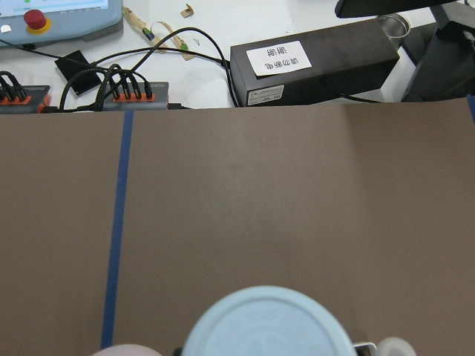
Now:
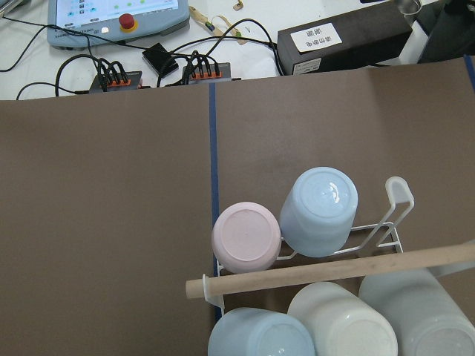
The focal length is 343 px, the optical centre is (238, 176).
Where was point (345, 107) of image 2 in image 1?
[311, 157]
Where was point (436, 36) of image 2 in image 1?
[426, 68]
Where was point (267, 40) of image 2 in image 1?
[219, 57]
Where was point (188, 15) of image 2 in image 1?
[119, 19]
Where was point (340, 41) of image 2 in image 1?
[309, 64]
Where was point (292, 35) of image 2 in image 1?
[249, 53]
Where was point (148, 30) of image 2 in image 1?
[64, 32]
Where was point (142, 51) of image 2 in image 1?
[55, 60]
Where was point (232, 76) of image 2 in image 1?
[170, 100]
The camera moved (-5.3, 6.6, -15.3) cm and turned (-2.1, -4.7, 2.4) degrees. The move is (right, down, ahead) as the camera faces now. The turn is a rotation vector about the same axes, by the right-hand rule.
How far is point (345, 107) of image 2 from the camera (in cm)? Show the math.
Match in image 1: (311, 157)
Lens distortion: small
Without the rotation = (311, 157) rotated by (2.1, 4.7, -2.4) degrees = (340, 140)
Shift in y = 140 − 107 = 33 px
Pixels from centre = 140 − 176 = -36 px
Depth = (focal length × move down − pixels from centre × move ahead) / shift = (343 × 6.6 − (-36) × (-15.3)) / 33 = (2263.8 − 550.8) / 33 = 1713 / 33 = 51.9 cm
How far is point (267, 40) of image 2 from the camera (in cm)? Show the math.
Match in image 1: (219, 57)
Lens distortion: small
Without the rotation = (219, 57) rotated by (2.1, 4.7, -2.4) degrees = (242, 43)
Shift in x = 242 − 267 = -25 px
Pixels from centre = 242 − 238 = 4 px
Depth = (focal length × move right − pixels from centre × move ahead) / shift = (343 × (-5.3) − 4 × (-15.3)) / (-25) = (-1817.9 − (-61.2)) / (-25) = -1756.7 / (-25) = 70.3 cm
